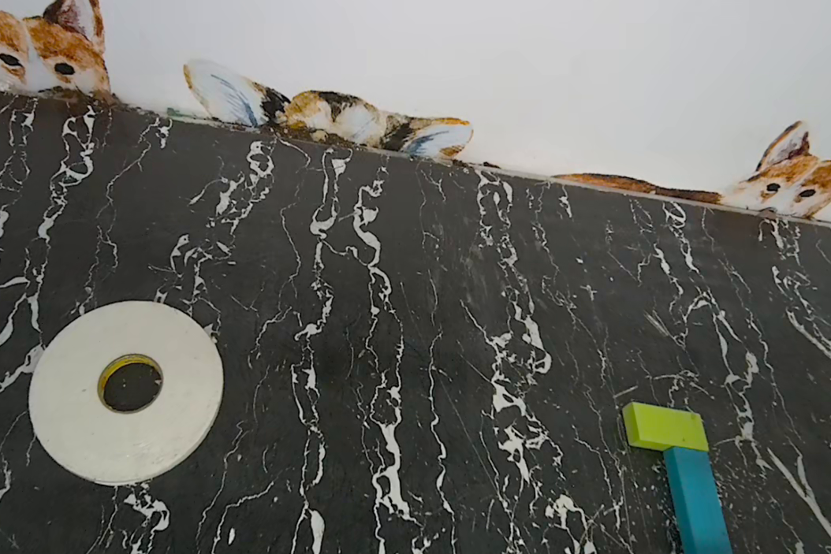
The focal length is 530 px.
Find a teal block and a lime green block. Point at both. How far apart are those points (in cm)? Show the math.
Teal block: at (694, 486), depth ≈ 39.0 cm
Lime green block: at (662, 427), depth ≈ 41.5 cm
Gap in the image plane ≈ 3.6 cm
Depth gap = 41.5 - 39.0 = 2.5 cm
Distance = sqrt(gap in the image plane^2 + depth gap^2) = sqrt(3.6^2 + 2.5^2) = 4.4 cm
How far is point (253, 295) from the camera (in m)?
0.42
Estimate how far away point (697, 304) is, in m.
0.51
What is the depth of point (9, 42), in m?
0.48
